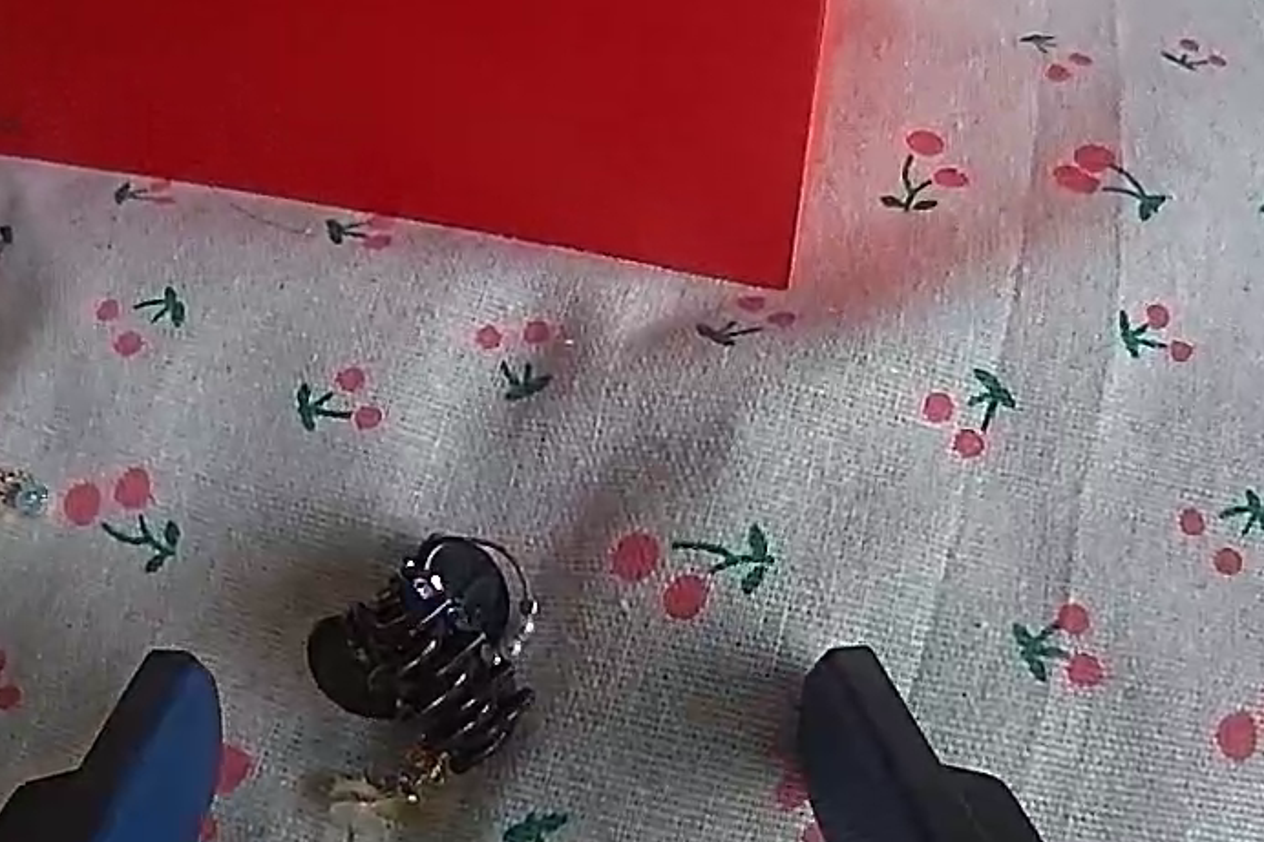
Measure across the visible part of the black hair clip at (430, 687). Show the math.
Physical size ≈ 2.7 cm
Endpoints: (408, 555), (446, 776)
Size in the image = √((446 − 408)² + (776 − 555)²) = 224 px
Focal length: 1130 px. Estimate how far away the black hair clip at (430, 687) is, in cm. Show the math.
Depth = focal length × physical size / size in the image = 1130 × 2.7 / 224 = 13.6 cm
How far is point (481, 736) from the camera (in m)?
0.125
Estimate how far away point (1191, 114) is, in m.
0.161
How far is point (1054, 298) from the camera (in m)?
0.146
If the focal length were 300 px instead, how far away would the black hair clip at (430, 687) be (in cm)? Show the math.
Depth = focal length × physical size / size in the image = 300 × 2.7 / 224 = 3.6 cm
